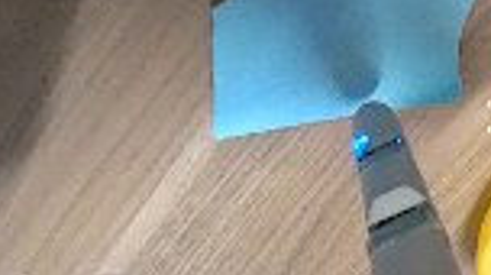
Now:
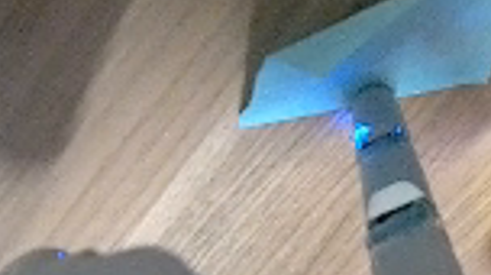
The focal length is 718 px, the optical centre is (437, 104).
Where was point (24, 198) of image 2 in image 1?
[17, 211]
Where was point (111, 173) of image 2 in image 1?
[98, 184]
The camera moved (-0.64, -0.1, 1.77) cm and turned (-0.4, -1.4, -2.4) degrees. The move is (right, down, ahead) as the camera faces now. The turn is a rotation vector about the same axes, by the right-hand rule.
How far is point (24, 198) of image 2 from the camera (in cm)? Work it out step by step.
In image 1: (17, 211)
Lens distortion: small, but non-square pixels can throw off triangulation
Depth by eye ≈ 18.3 cm
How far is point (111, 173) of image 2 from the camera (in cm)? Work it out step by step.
In image 1: (98, 184)
Lens distortion: small, but non-square pixels can throw off triangulation
Depth by eye ≈ 18.8 cm
